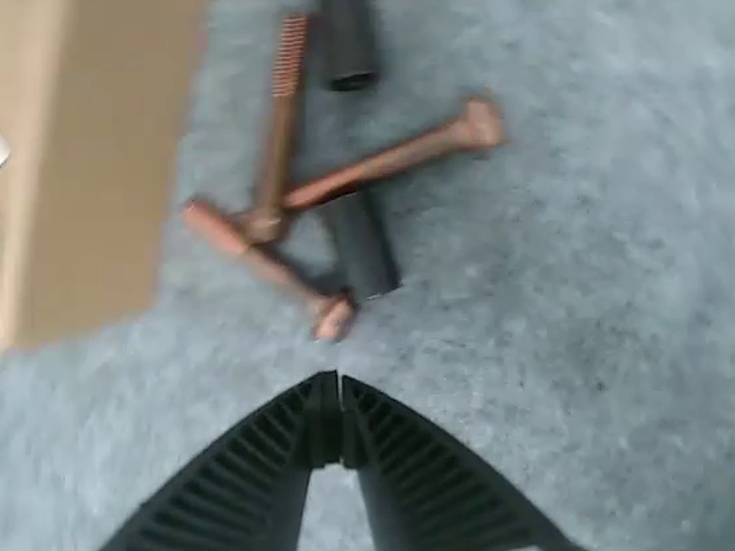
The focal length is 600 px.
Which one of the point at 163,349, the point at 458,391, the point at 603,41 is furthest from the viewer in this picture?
the point at 163,349

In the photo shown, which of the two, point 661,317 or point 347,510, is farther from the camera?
point 347,510

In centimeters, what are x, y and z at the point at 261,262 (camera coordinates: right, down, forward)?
(-3.7, -0.4, 20.8)

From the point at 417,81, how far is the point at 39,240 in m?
0.125

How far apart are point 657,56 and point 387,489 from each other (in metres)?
0.154

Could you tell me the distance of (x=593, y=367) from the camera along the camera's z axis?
19.1cm

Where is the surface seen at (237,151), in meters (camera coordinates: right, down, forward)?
(-0.047, -0.045, 0.218)

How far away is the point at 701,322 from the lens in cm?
18.1

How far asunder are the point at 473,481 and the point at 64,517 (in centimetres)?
23.0

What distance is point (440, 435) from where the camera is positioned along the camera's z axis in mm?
106

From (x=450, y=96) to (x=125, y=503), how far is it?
205 millimetres

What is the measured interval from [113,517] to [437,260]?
0.174 meters

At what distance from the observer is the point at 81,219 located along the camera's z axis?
0.187 metres

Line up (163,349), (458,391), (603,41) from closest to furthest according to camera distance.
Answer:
(603,41)
(458,391)
(163,349)

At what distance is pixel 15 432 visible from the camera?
0.853 feet

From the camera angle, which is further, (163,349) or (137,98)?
(163,349)

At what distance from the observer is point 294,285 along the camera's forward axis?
204 millimetres

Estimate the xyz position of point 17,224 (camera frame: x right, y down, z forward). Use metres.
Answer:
(-0.096, -0.014, 0.166)

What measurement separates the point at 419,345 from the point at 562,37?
108 mm

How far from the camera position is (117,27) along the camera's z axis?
7.07 inches

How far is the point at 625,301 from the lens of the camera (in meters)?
0.187

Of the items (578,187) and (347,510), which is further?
(347,510)

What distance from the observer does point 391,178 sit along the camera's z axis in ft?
0.667
